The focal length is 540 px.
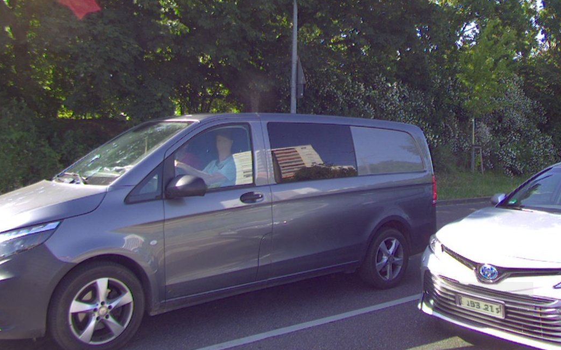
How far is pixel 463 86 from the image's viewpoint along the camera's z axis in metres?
25.3

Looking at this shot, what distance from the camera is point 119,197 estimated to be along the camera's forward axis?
419cm

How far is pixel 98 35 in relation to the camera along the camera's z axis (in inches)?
461

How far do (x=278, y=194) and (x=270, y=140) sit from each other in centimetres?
50

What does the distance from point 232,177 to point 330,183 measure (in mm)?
1011

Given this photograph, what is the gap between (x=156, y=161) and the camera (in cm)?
439

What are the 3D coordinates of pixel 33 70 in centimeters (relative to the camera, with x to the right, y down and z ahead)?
(-847, -348, 1874)

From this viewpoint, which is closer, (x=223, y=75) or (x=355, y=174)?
(x=355, y=174)

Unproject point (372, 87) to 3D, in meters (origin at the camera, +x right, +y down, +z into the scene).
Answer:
(3.68, -3.38, 21.14)

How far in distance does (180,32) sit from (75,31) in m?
2.63

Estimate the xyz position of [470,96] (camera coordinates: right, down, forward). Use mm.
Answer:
(8934, -3549, 24673)

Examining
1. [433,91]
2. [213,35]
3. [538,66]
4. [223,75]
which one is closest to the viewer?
[213,35]

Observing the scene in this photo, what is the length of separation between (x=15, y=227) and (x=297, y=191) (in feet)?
7.81

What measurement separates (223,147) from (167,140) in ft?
2.45

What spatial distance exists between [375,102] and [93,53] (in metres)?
12.0

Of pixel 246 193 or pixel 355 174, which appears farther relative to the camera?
pixel 355 174

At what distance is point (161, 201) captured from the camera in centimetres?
433

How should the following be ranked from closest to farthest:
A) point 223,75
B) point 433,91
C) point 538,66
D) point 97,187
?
point 97,187, point 223,75, point 433,91, point 538,66

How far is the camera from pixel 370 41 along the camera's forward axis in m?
14.8

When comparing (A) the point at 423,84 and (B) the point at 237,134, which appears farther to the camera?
(A) the point at 423,84

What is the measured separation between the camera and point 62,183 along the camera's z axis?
446 cm

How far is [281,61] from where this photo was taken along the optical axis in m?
14.5

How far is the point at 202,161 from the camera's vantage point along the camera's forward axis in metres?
5.83
